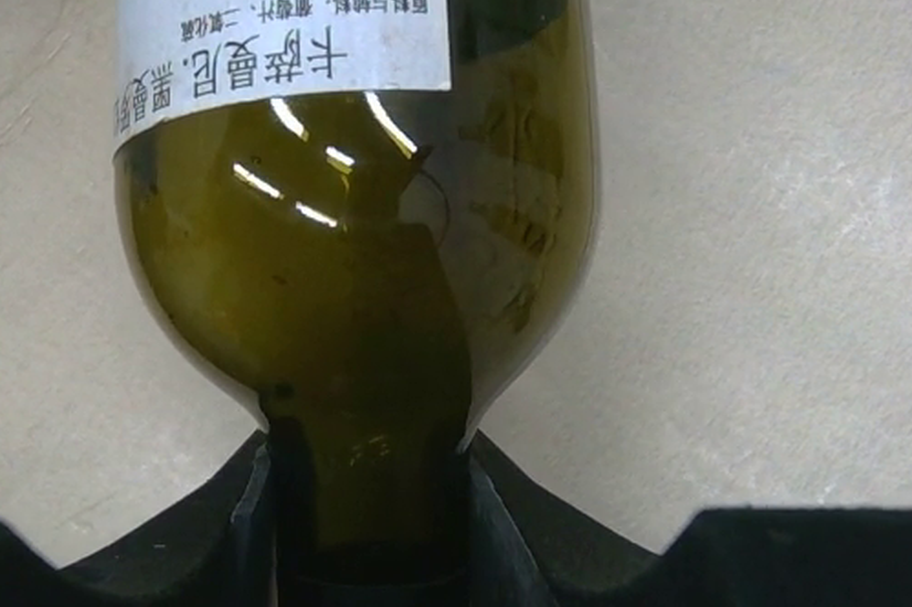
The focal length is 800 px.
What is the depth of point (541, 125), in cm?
9.9
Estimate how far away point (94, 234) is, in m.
0.222
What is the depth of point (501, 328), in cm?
10.2
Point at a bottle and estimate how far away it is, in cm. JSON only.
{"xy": [357, 156], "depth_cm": 9.2}
